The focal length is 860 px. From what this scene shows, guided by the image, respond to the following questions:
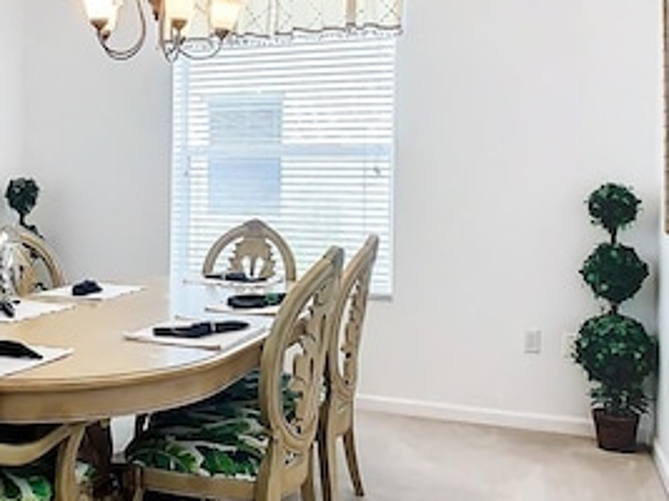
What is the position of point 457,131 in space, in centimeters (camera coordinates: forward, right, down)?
(439, 58, -59)

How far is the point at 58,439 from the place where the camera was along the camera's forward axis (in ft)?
6.53

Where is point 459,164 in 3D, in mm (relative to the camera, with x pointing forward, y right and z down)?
(4400, 593, -434)

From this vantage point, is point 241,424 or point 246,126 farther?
point 246,126

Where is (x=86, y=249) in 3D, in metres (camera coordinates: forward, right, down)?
(4.95, -1.47, 0.00)

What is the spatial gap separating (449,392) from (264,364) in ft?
8.01

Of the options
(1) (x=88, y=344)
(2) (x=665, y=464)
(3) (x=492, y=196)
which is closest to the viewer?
(1) (x=88, y=344)

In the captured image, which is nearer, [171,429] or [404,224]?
[171,429]

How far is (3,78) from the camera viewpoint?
15.7 feet

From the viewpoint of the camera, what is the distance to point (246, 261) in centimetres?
399

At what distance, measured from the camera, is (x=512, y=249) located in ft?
14.3

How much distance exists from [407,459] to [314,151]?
5.41 ft

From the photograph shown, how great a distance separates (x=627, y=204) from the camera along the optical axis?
401 cm

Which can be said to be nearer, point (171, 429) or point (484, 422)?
point (171, 429)

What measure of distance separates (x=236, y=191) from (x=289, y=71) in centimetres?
71

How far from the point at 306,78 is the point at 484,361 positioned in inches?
66.2

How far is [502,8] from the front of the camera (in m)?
4.28

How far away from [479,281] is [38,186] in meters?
2.57

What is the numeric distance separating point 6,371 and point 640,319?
316cm

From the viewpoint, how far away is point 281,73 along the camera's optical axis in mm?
4600

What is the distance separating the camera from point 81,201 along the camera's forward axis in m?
4.94

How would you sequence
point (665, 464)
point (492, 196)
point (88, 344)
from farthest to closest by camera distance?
1. point (492, 196)
2. point (665, 464)
3. point (88, 344)

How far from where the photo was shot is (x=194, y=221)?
481cm
